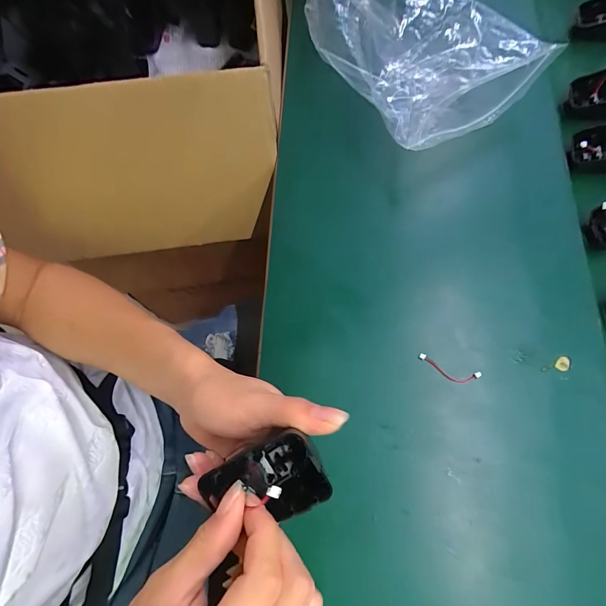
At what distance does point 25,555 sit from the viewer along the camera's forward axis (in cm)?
25.2

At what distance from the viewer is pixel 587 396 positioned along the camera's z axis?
27.3 cm

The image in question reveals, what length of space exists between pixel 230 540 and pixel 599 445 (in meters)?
0.29

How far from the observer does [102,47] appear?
516mm

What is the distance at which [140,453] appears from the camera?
0.36m

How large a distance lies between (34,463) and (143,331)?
0.14 meters

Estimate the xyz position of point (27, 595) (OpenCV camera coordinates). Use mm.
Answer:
(-215, 231, 260)

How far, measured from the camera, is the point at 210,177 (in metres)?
0.40

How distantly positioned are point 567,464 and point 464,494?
0.09 m

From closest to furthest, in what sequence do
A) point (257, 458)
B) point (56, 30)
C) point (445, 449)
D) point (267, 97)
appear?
point (257, 458) → point (445, 449) → point (267, 97) → point (56, 30)

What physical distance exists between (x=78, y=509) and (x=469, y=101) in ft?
1.76

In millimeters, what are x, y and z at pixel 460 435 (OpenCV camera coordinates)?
(129, 109, 270)

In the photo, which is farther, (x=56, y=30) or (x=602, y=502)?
(x=56, y=30)

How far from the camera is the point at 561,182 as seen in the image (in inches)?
14.92

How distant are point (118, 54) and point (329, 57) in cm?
30.2

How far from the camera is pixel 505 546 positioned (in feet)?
0.77

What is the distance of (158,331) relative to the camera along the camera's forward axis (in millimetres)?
283

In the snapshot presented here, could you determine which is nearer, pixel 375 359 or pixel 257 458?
pixel 257 458

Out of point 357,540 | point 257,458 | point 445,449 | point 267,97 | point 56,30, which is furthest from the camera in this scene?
point 56,30

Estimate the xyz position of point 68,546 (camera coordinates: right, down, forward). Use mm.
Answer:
(-194, 204, 279)

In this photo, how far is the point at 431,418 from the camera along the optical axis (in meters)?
0.28

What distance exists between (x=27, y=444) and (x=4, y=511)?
57mm

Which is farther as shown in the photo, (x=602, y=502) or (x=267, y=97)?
(x=267, y=97)
